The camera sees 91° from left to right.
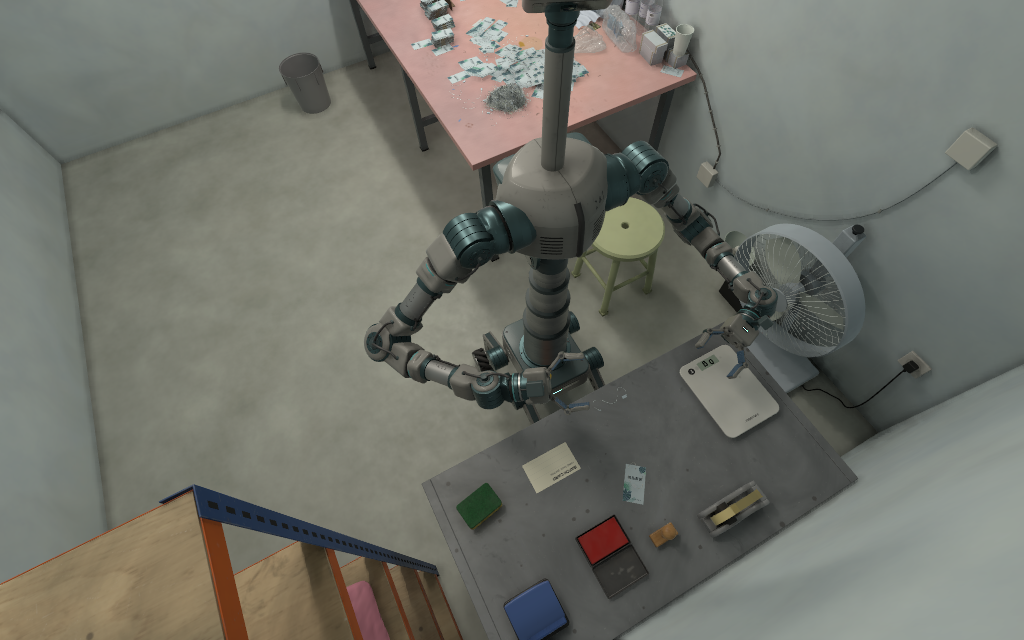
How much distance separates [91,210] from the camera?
113.73 inches

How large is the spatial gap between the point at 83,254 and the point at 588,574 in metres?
3.093

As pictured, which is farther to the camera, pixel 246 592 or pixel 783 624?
pixel 246 592

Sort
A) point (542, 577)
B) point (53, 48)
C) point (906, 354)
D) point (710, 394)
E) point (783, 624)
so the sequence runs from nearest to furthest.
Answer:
point (783, 624), point (542, 577), point (710, 394), point (906, 354), point (53, 48)

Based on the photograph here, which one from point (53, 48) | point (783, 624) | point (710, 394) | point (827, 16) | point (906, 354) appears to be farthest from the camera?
point (53, 48)

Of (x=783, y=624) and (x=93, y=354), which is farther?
(x=93, y=354)

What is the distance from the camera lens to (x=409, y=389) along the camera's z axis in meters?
2.304

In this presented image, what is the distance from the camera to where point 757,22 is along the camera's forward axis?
71.33 inches

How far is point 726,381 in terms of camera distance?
134.8 centimetres

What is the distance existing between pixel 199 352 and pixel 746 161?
2.637 metres

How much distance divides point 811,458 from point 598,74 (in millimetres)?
1701

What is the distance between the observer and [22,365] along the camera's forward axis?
2.024 metres

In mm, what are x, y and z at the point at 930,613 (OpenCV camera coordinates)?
(328, 230, 397)

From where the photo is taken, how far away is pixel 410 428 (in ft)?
7.272

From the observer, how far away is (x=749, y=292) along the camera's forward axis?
130.5 cm

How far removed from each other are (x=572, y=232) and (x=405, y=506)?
144.3cm

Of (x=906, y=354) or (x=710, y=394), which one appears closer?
(x=710, y=394)

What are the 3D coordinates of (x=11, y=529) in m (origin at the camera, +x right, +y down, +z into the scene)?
(-1.627, 0.681, 1.649)

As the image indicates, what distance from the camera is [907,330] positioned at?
1.807m

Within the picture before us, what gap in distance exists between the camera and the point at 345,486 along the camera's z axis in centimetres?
210.6

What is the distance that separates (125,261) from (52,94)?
1038 millimetres

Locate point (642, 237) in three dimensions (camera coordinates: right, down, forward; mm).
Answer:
(544, -344, 2116)

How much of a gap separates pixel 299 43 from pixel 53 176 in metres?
1.617
